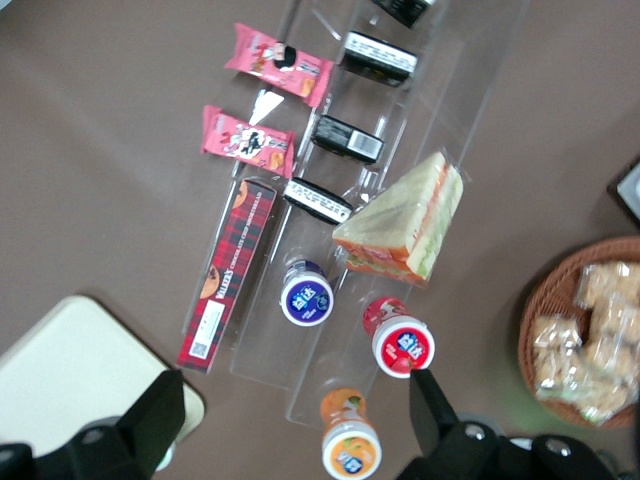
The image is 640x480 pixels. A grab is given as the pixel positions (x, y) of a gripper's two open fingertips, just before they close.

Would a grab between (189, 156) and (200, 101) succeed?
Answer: No

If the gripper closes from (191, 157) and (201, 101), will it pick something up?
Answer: No

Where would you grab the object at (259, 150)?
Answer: [[216, 163], [266, 118]]

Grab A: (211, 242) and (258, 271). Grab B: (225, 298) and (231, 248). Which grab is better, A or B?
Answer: A

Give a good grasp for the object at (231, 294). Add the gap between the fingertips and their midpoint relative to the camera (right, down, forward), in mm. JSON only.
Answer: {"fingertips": [[203, 264], [253, 283]], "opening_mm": 65, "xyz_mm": [-119, 41, 476]}

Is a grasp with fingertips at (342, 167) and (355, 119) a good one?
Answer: Yes

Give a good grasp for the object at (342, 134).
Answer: [[336, 163], [354, 120]]

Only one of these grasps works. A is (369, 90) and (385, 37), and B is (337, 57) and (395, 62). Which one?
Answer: A

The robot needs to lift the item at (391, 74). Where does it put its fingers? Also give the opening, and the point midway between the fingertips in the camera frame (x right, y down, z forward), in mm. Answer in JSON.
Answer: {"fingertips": [[368, 97], [386, 29]], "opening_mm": 73, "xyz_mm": [57, -192, 416]}

